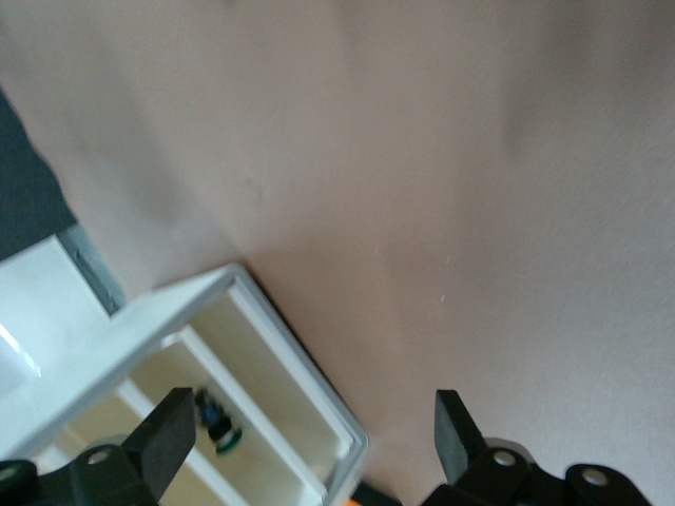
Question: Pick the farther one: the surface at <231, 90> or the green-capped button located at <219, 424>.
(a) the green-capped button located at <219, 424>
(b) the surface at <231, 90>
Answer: (a)

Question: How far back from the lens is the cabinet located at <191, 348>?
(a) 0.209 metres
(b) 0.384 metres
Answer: (b)

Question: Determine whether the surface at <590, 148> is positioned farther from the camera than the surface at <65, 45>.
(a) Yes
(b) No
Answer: (b)

